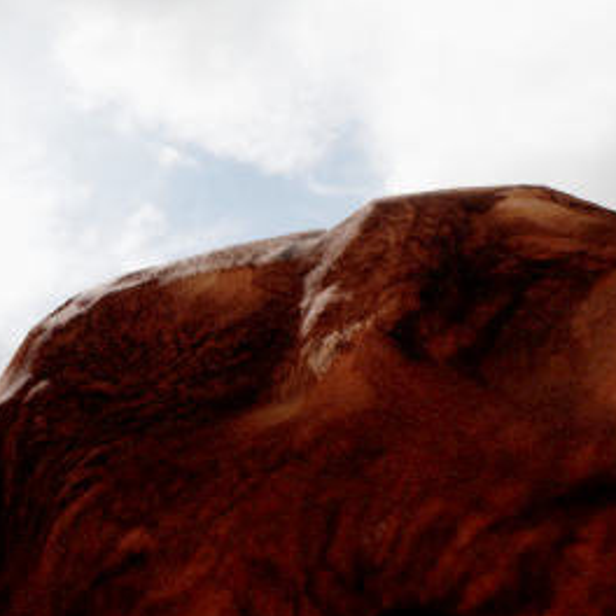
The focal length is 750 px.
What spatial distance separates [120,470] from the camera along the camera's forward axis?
9.55 m

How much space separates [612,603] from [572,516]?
891 mm

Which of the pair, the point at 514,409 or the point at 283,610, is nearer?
the point at 283,610

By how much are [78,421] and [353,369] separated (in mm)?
5019

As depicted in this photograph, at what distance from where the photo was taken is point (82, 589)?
858 cm

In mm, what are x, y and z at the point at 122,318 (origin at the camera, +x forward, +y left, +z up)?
(12588, 3276, -201)

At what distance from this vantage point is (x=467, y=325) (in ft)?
28.5

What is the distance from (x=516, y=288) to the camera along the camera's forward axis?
8826 mm

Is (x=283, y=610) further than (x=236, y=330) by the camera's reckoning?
No

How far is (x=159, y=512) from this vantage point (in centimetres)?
869

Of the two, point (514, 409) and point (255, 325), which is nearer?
point (514, 409)

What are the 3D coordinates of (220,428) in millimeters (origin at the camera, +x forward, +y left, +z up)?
(9573, 1190, -1567)

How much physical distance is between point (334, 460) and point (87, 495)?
143 inches

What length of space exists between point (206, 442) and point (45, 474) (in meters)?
3.05

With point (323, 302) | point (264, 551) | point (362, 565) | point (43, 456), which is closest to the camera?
point (362, 565)

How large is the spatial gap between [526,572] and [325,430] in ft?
8.72

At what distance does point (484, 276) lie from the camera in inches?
360

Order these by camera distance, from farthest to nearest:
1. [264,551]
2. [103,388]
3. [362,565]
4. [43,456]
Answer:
[103,388], [43,456], [264,551], [362,565]

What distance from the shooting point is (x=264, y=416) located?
922cm

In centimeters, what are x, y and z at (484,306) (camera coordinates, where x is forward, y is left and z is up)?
(882, -190, 0)

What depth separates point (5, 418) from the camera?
11.7m

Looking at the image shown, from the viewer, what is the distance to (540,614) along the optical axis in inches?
232

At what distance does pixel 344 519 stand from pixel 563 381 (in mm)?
2603
